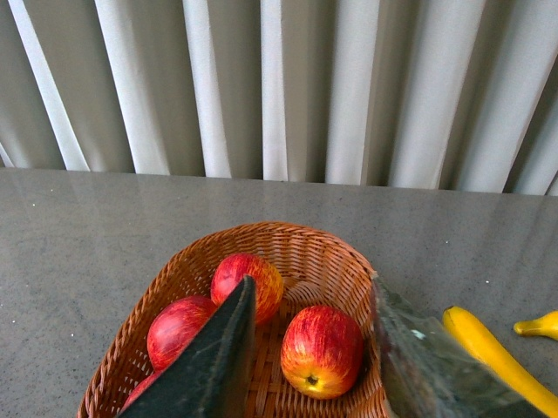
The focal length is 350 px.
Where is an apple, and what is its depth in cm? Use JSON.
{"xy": [323, 347], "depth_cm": 27.2}
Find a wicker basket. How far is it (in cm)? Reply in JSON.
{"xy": [323, 269], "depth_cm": 41.8}
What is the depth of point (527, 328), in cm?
37.3
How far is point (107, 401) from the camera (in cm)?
25.8
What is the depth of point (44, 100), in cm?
65.5
